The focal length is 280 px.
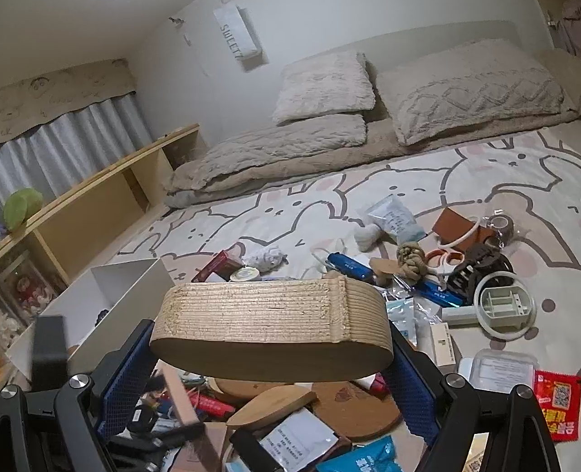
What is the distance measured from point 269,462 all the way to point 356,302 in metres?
0.186

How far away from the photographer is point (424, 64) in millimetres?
793

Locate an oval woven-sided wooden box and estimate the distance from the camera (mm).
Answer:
(271, 323), 80 mm

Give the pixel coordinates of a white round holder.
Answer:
[505,307]

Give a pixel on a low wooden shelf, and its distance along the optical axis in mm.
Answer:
(82,224), 947 mm

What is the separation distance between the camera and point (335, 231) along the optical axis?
52.6 cm

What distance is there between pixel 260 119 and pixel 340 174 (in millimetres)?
722

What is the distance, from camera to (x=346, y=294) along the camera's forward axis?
84 mm

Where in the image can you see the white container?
(114,296)

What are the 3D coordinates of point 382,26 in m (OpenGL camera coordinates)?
(0.409, 0.887, -0.900)

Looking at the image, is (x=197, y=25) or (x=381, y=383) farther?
(x=197, y=25)

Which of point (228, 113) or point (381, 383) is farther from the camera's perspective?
point (228, 113)

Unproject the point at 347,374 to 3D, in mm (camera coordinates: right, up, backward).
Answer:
(23, -52, -96)

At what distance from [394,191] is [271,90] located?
35.55 inches

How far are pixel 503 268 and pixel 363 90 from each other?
829 millimetres

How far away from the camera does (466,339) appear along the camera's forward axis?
0.235 metres

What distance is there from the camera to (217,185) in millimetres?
992

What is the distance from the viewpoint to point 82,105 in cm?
99.5

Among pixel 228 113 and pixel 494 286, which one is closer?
pixel 494 286

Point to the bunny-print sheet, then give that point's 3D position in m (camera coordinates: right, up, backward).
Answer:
(491, 178), at (0.418, 0.121, -0.462)

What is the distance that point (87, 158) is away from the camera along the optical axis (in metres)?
1.036

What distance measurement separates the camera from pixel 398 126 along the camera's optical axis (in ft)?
2.543
